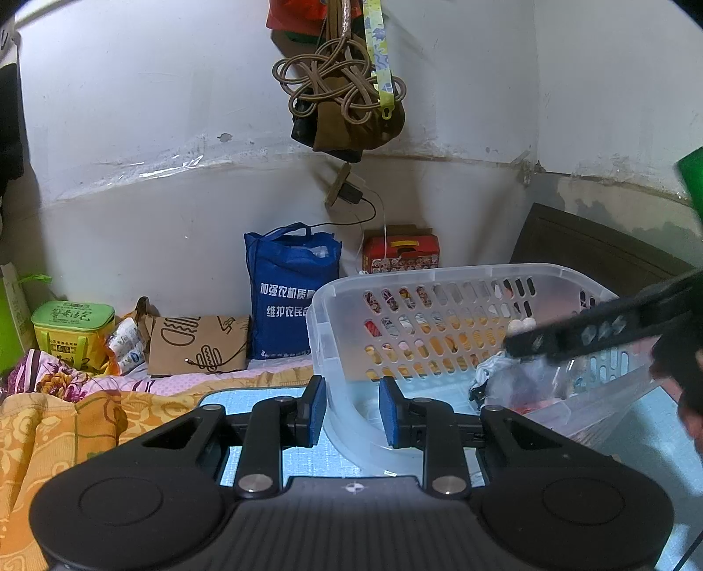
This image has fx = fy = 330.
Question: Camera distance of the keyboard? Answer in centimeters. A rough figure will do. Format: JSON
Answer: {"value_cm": null}

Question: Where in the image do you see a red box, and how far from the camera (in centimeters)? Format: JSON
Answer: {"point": [402, 250], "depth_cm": 106}

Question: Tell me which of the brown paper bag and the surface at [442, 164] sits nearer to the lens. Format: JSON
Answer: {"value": "brown paper bag"}

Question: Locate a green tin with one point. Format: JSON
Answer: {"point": [72, 325]}

